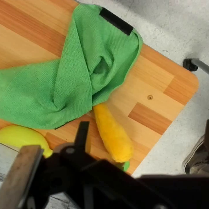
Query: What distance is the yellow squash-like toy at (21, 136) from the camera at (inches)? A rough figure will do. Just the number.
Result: 13
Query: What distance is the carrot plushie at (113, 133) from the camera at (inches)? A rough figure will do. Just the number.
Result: 12
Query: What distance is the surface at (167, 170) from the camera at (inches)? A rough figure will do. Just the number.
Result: 47
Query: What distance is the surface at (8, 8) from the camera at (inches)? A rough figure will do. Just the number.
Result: 12
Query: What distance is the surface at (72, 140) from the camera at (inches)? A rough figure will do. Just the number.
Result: 14
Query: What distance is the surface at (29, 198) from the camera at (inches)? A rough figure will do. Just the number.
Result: 3
